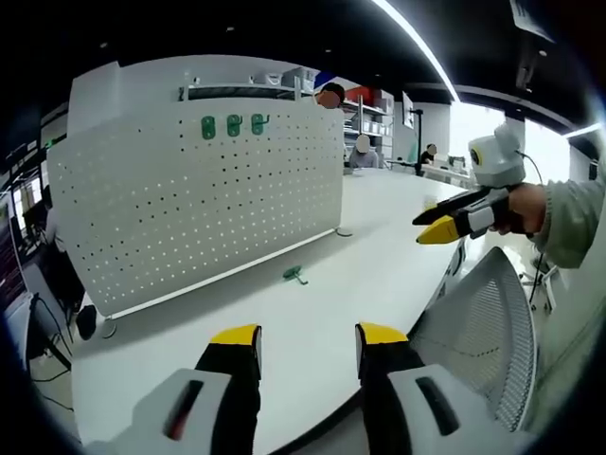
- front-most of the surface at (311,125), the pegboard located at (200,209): the pegboard located at (200,209)
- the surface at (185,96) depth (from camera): 57 in
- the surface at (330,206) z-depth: 23 in
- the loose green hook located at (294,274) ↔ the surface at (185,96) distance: 86 in
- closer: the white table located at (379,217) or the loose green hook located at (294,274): the loose green hook
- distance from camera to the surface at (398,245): 21 in
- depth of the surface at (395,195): 40 in
